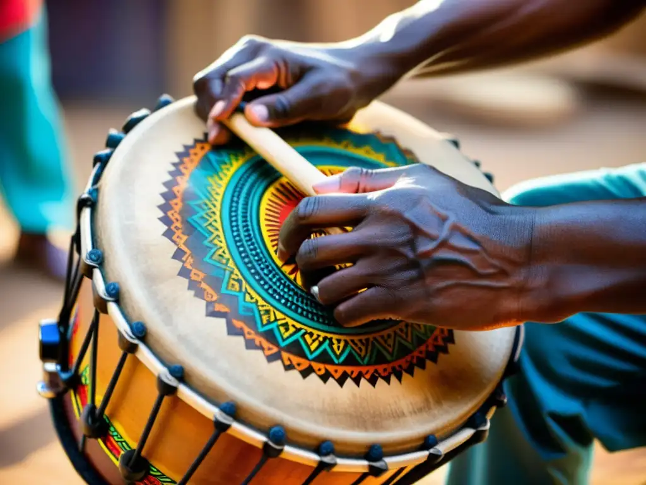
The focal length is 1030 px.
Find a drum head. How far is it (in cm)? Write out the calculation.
Location: (262, 304)
Edges: (113, 156), (455, 427)
Size in pixels = sqrt((455 - 113)^2 + (427 - 156)^2) = 436 px
Actual size ≈ 24.9 cm
Distance from the camera = focal length * actual size / size in pixels = 1030 * 24.9 / 436 = 58.8 cm
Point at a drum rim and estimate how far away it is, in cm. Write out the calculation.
Location: (214, 410)
Edges: (81, 271), (443, 456)
Size in pixels = sqrt((443 - 81)^2 + (456 - 271)^2) = 407 px
Actual size ≈ 22.2 cm
Distance from the camera = focal length * actual size / size in pixels = 1030 * 22.2 / 407 = 56.2 cm
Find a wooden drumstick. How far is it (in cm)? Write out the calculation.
Location: (278, 155)
Edges: (233, 113), (343, 232)
Size in pixels = sqrt((343 - 233)^2 + (232 - 113)^2) = 162 px
Actual size ≈ 9.8 cm
Distance from the camera = focal length * actual size / size in pixels = 1030 * 9.8 / 162 = 62.3 cm
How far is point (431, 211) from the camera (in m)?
0.559
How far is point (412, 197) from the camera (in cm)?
56.0
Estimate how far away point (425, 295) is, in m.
0.555
